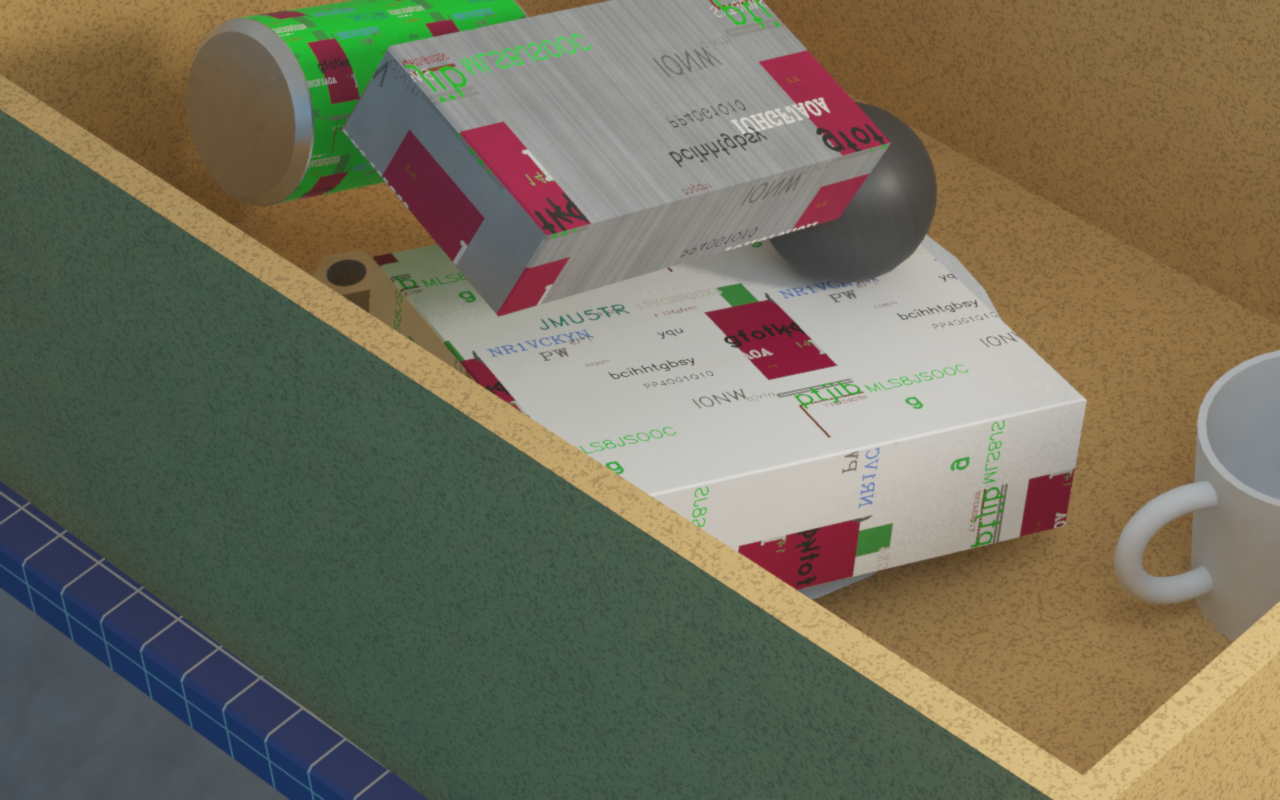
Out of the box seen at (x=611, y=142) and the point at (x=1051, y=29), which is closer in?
The box seen at (x=611, y=142)

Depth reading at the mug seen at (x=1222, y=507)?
130 cm

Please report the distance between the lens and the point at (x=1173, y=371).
145 cm

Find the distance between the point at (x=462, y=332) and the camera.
133 cm

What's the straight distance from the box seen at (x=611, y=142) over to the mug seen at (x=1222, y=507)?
26 cm

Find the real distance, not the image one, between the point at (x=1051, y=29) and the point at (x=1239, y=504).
25 cm

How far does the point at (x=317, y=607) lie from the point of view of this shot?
130 cm

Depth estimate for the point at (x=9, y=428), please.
142 cm

